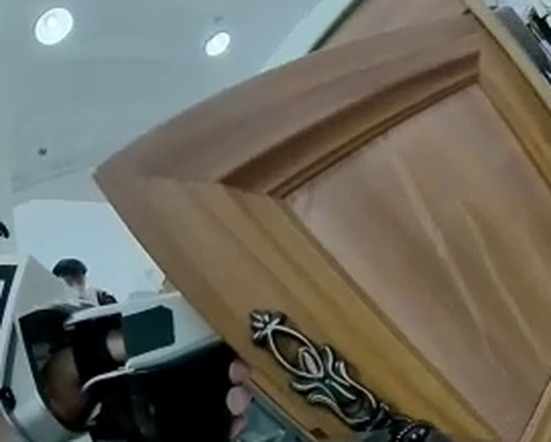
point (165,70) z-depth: 6.5 m.
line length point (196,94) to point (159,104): 0.8 m.
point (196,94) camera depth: 7.4 m.
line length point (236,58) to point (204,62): 0.7 m.
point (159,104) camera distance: 7.2 m.
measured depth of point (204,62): 6.8 m.
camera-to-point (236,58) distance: 6.9 m.
